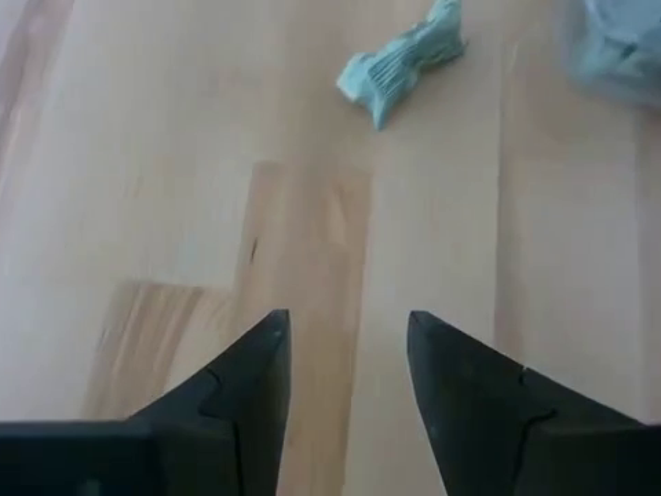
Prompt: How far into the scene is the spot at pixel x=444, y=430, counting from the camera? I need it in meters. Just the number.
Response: 0.086

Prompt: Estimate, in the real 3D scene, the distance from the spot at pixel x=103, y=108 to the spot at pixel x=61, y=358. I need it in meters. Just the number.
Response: 0.094

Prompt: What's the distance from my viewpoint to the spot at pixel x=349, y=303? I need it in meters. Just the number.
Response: 0.149

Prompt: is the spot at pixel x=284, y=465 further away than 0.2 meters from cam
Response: Nope

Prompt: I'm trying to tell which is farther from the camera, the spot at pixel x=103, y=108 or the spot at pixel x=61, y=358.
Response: spot at pixel x=103, y=108

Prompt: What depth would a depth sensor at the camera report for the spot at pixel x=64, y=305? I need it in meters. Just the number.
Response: 0.150

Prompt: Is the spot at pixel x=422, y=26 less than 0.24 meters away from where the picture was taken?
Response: Yep

